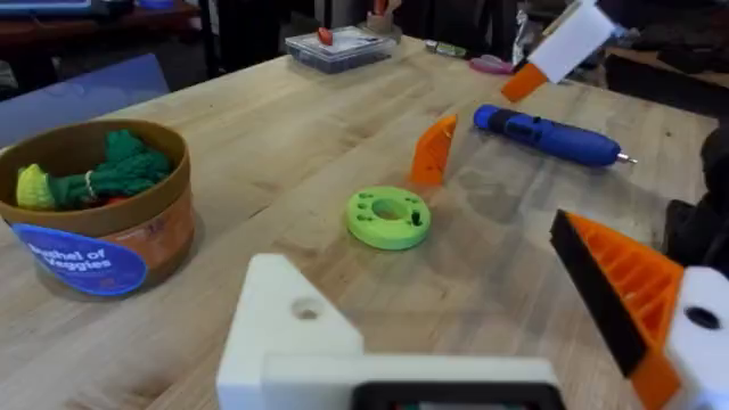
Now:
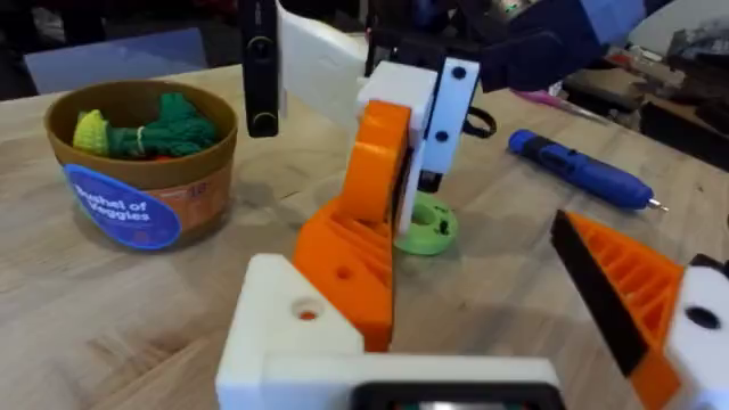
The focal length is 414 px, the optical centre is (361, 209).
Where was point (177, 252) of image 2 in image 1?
[147, 292]
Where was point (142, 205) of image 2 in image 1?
[101, 252]
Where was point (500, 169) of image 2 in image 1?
[468, 148]
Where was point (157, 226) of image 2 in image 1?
[121, 269]
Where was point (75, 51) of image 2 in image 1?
[28, 98]
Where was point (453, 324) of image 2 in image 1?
[438, 314]
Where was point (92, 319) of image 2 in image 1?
[68, 377]
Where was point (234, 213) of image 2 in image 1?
[201, 241]
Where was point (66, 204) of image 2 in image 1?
[29, 261]
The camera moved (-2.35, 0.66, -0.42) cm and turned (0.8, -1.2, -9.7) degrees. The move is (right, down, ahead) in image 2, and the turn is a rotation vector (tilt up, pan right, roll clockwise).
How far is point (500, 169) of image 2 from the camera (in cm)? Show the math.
Same point in image 1: (468, 148)
Lens distortion: small
Without the rotation = (468, 148) rotated by (-0.8, 1.2, 9.7) degrees = (485, 173)
Shift in x = 485 - 500 = -15 px
Pixels from centre = 485 - 361 = 124 px
Depth = (focal length × move right - pixels from centre × move ahead) / shift = (414 × (-2.35) - 124 × (-0.42)) / (-15) = (-972.9 - (-52.08)) / (-15) = -920.82 / (-15) = 61.4 cm
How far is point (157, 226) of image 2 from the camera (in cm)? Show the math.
Same point in image 1: (121, 269)
Lens distortion: small
Without the rotation = (121, 269) rotated by (-0.8, 1.2, 9.7) degrees = (125, 234)
Shift in x = 125 - 157 = -32 px
Pixels from centre = 125 - 361 = -236 px
Depth = (focal length × move right - pixels from centre × move ahead) / shift = (414 × (-2.35) - (-236) × (-0.42)) / (-32) = (-972.9 - 99.12) / (-32) = -1072.02 / (-32) = 33.5 cm
